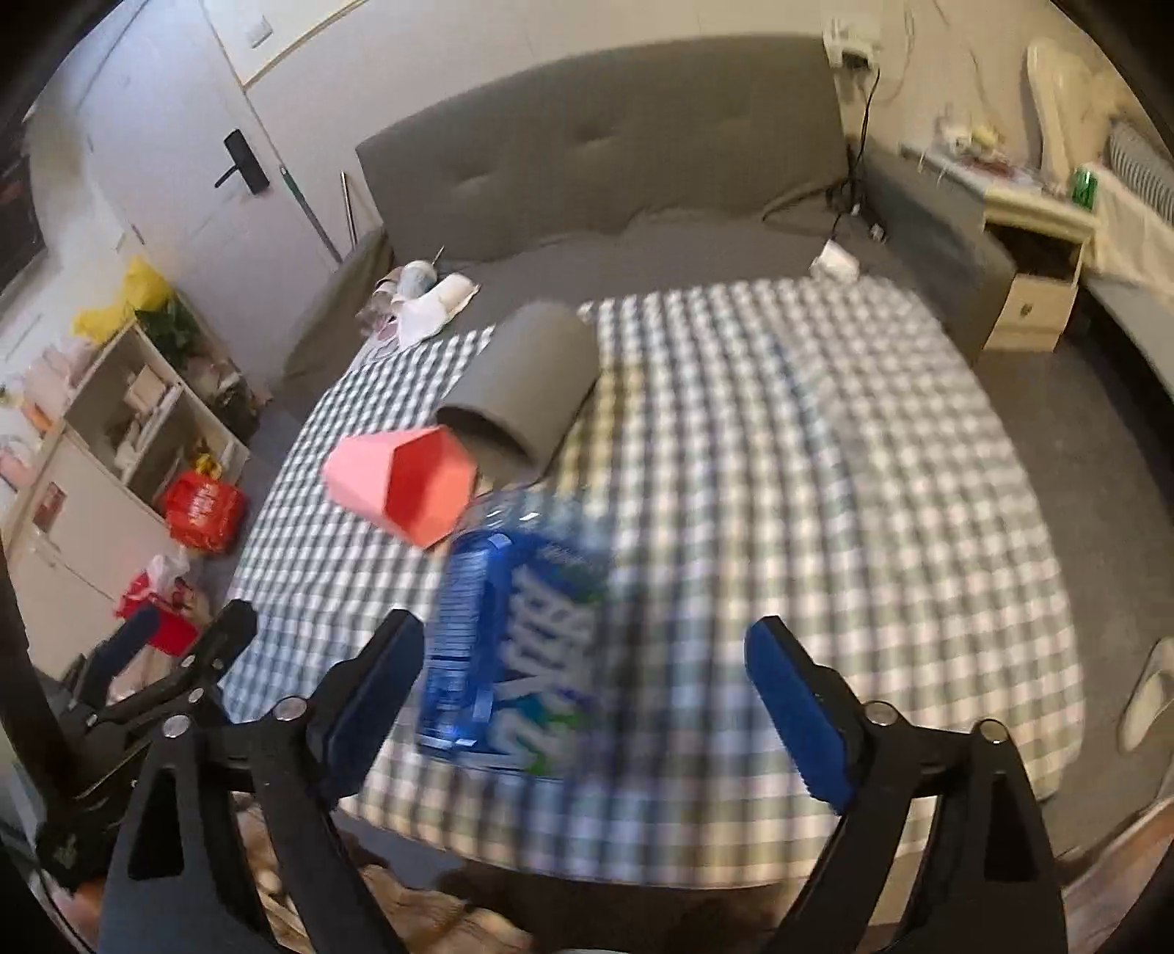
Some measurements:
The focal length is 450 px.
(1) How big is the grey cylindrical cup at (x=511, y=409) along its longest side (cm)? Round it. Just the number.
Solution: 11
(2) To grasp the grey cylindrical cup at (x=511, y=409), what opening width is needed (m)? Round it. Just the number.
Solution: 0.07
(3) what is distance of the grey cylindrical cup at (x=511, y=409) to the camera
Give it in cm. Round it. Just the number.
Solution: 22
